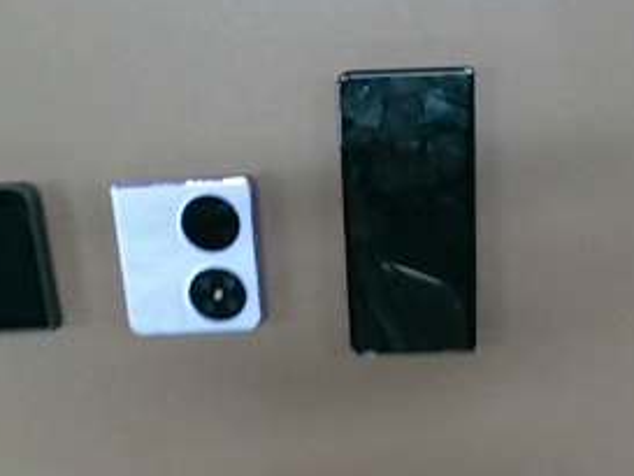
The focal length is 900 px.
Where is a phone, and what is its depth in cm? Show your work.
Pixel: (405, 117)
Edge pixels: (407, 70), (407, 351)
Apparent size = 351 - 70 = 281 px
True size ≈ 15.4 cm
Depth = focal length * true size / apparent size = 900 * 15.4 / 281 = 49.3 cm
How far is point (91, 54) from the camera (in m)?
0.470
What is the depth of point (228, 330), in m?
0.520
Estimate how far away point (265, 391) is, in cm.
53.4
